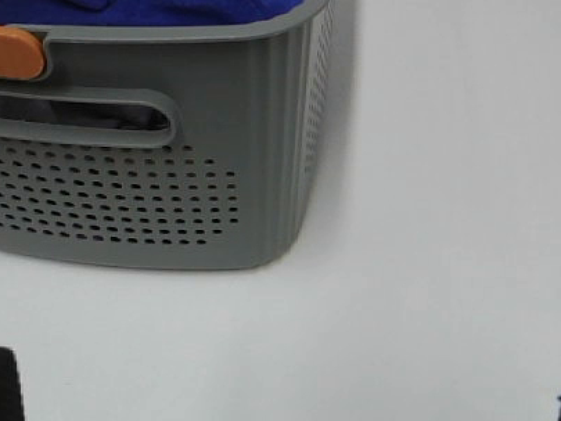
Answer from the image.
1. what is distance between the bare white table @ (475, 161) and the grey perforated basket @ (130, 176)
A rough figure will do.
27 centimeters
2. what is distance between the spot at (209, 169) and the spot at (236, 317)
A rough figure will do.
11 centimeters
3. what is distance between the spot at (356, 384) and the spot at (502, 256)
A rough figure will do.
14 centimeters
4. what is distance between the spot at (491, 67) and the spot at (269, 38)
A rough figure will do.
35 centimeters
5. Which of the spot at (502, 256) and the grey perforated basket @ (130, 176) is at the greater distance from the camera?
the spot at (502, 256)
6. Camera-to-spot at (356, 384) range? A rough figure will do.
39 centimeters
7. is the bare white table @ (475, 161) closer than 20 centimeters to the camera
no
